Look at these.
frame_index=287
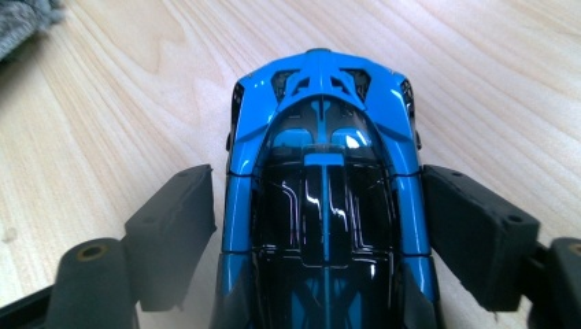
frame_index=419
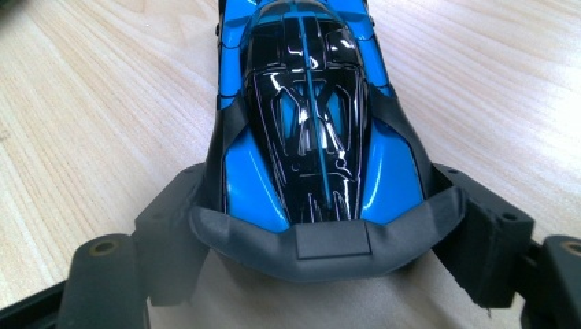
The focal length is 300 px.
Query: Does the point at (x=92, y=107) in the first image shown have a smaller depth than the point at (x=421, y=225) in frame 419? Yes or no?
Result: no
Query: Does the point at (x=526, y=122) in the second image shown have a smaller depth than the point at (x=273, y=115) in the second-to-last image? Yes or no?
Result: no
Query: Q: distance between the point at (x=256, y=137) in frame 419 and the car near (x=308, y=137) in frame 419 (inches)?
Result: about 0.6 inches
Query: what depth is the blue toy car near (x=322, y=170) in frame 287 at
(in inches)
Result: about 2.9 inches
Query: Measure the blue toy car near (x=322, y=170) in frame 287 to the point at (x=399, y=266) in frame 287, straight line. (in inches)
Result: about 1.2 inches
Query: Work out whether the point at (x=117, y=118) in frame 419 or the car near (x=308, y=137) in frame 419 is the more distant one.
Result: the point at (x=117, y=118) in frame 419
